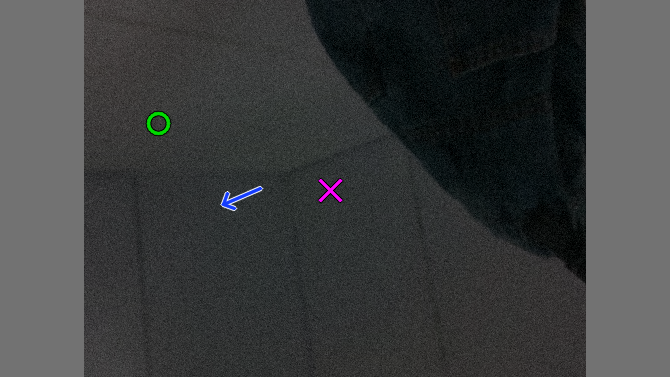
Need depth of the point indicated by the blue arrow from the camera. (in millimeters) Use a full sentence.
The camera is separated from the point indicated by the blue arrow by 1078mm.

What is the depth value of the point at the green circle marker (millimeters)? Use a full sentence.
The range from the camera to the point at the green circle marker is 676mm.

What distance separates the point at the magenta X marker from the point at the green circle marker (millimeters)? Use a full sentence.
The 3D distance between the point at the magenta X marker and the point at the green circle marker comes to 451mm.

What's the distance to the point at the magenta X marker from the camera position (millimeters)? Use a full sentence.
The point at the magenta X marker sits 1045mm from the camera.

